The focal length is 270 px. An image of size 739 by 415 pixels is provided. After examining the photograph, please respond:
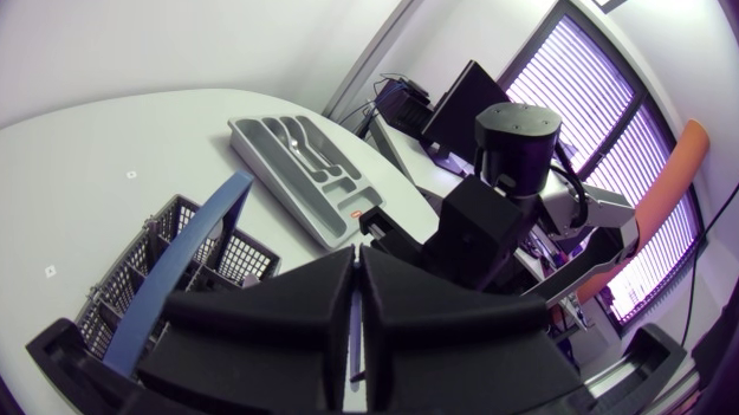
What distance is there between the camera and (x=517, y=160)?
0.157 metres

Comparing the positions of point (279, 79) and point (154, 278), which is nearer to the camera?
point (154, 278)

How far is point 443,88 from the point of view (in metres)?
1.964

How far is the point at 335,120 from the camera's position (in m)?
0.998

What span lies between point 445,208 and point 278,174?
0.499 m

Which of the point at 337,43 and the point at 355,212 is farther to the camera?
the point at 337,43

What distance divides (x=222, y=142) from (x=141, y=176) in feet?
0.740

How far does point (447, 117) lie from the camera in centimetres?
120.5

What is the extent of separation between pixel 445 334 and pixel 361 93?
1.557m

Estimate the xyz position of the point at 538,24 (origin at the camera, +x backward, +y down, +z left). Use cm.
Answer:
(-145.9, -142.7, -140.0)

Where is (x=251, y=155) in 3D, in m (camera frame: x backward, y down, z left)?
(-0.507, -0.105, 0.243)

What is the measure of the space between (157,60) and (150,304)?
0.651 meters

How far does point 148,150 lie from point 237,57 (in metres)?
0.445

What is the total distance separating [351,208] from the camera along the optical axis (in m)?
0.652

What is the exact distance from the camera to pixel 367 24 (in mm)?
1033

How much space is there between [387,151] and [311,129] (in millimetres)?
611

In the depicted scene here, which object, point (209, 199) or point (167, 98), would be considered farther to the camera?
point (167, 98)

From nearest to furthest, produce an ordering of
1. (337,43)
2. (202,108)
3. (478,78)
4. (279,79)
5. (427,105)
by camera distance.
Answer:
(202,108) < (279,79) < (337,43) < (478,78) < (427,105)

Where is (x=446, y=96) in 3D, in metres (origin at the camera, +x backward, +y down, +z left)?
(-1.137, -0.510, -0.364)

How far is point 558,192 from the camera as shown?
0.172m

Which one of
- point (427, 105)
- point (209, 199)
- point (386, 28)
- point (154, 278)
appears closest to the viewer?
point (154, 278)

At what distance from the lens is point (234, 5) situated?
0.484 meters

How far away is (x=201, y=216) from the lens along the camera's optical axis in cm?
15.6
